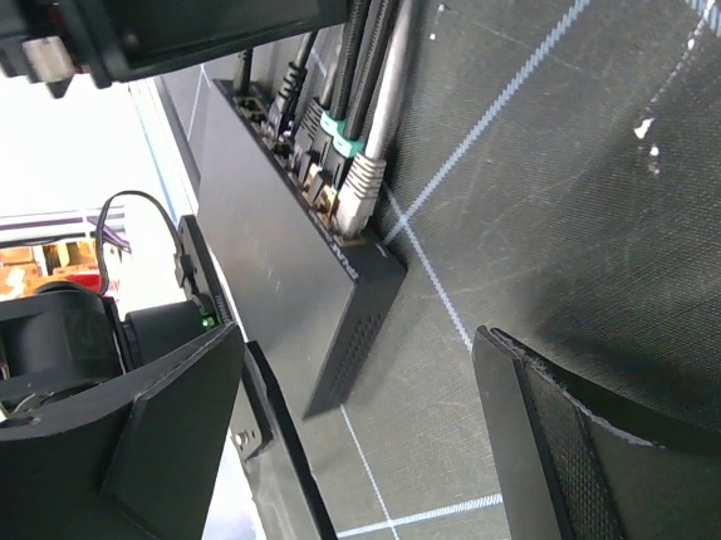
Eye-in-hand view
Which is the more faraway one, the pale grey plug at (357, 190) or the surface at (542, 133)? the pale grey plug at (357, 190)
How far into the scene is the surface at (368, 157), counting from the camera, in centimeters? 18.6 cm
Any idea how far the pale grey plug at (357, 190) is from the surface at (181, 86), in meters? 0.267 m
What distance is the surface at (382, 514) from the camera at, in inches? 9.5 in
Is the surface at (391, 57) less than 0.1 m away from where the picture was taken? no
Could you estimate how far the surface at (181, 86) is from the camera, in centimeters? 38.9 cm
